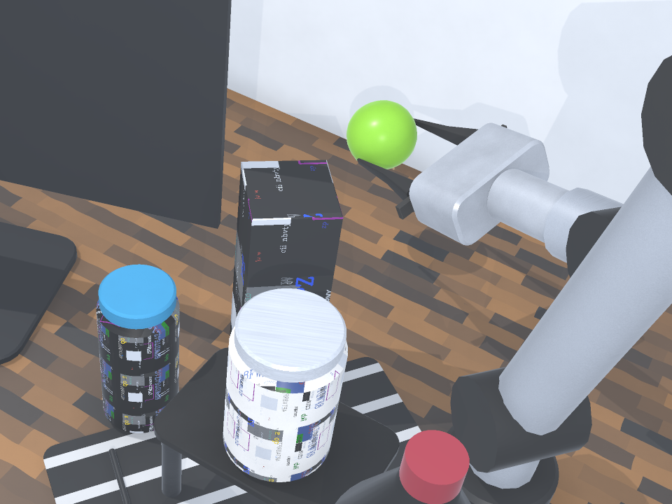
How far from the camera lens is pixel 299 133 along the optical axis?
1.143 metres

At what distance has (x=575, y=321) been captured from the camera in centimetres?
59.8

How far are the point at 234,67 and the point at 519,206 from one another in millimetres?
531

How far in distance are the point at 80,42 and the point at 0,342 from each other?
0.299 meters

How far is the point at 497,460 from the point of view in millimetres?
703

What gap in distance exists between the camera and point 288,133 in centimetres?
114.0

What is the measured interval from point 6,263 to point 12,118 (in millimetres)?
210

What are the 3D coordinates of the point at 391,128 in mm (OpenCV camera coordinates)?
(51, -113, 878)

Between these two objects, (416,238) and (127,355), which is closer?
(127,355)

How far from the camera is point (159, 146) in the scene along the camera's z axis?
2.429 ft

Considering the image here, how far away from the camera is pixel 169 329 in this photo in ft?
2.389

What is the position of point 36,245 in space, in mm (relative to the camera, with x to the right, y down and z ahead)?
(-293, -7, 938)

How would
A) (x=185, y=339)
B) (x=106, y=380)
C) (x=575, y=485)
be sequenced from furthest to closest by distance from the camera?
(x=185, y=339), (x=575, y=485), (x=106, y=380)

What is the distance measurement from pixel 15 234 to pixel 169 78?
13.15 inches

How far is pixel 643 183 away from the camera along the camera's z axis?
0.521 meters

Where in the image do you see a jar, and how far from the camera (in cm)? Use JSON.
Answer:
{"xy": [138, 345], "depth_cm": 72.0}

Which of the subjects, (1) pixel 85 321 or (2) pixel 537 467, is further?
(1) pixel 85 321

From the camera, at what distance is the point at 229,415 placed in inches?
26.17
